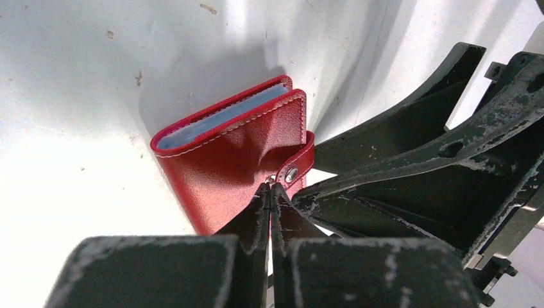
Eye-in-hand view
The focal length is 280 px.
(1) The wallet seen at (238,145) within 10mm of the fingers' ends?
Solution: no
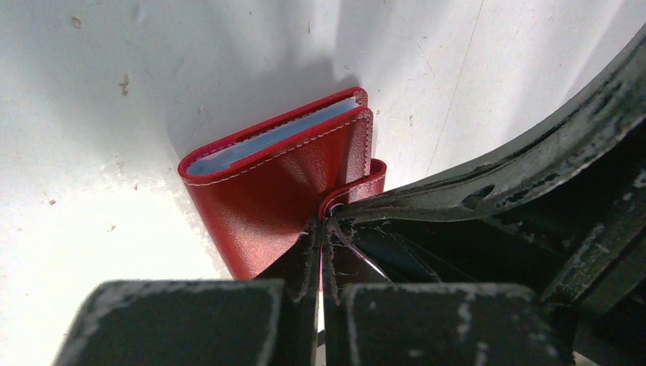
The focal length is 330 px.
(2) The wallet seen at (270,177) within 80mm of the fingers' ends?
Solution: yes
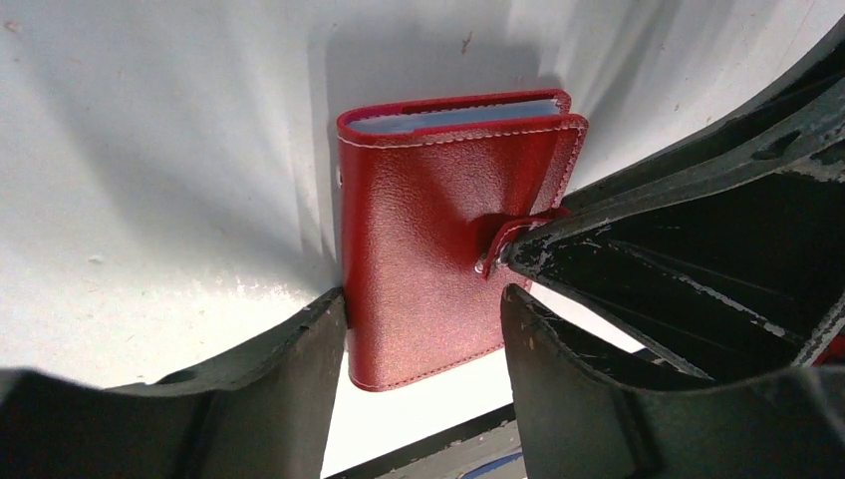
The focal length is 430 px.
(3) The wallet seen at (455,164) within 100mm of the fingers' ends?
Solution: yes
